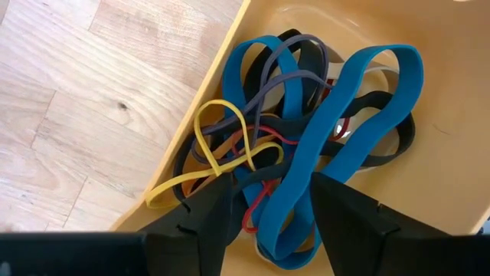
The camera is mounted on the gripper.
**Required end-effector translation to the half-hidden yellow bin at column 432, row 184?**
Head 8.8cm to the right, 1.2cm down and 1.8cm forward.

